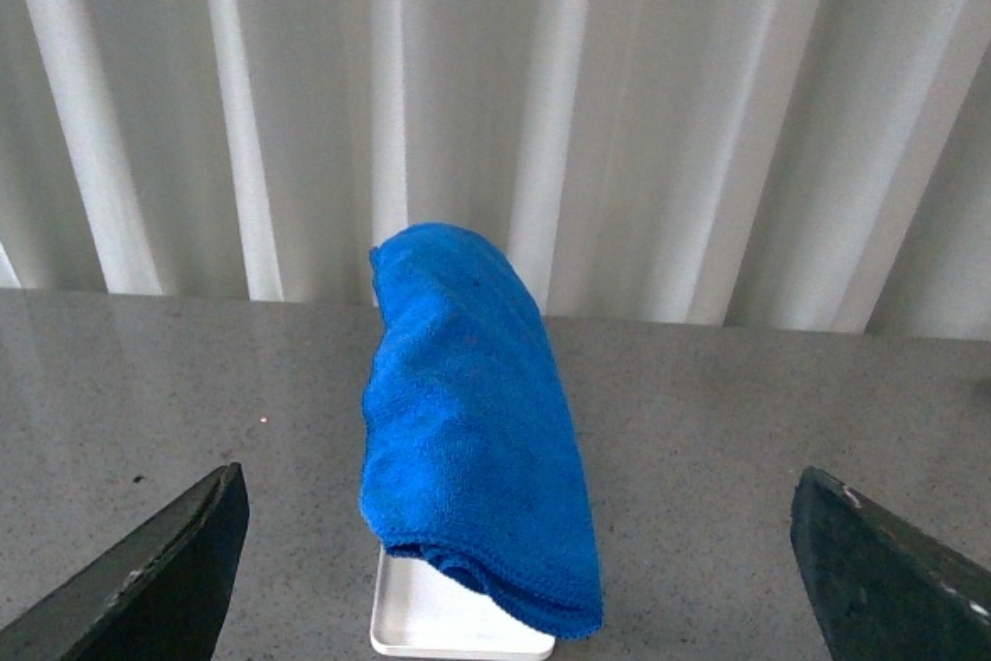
How far must I push the gripper forward so the fingertips line up with the towel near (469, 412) (cm)? approx. 19.7 cm
